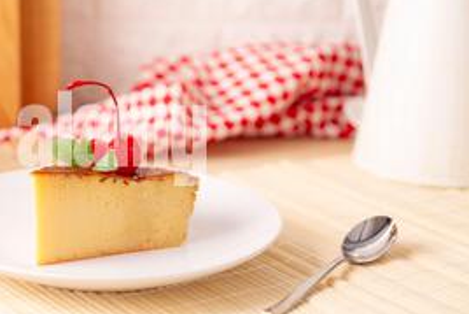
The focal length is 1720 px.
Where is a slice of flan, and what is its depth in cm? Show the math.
Position in the image: (109, 211)
Opposite edges: (37, 218), (193, 204)
Size in pixels = √((193 − 37)² + (218 − 204)²) = 157 px
Real size ≈ 9.4 cm
Distance from the camera = focal length × real size / size in pixels = 1720 × 9.4 / 157 = 103.0 cm
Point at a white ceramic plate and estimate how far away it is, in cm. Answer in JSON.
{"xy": [9, 237], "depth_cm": 104.1}
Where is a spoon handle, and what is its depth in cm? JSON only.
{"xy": [300, 292], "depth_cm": 99.8}
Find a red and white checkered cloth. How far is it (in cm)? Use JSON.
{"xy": [223, 95], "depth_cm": 141.1}
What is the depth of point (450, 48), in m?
1.216
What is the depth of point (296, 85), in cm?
137.8
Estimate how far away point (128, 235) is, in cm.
103.3
